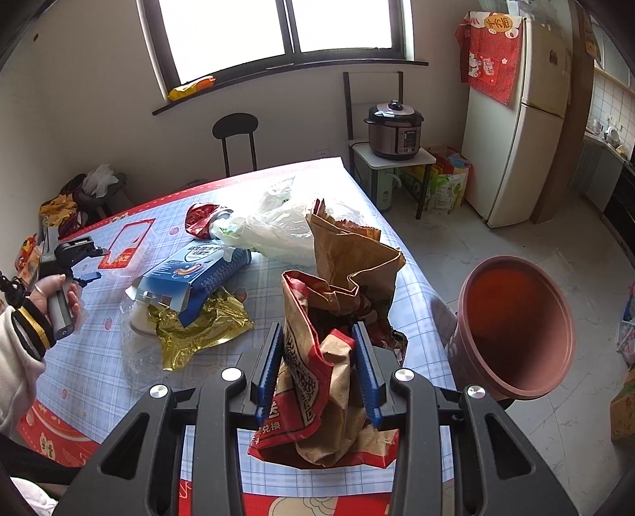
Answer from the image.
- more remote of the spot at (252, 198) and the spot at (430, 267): the spot at (430, 267)
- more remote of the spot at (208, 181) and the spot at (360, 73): the spot at (208, 181)
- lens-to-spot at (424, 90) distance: 118cm
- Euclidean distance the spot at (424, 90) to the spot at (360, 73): 44cm
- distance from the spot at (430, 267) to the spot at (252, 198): 103cm
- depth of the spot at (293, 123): 125cm
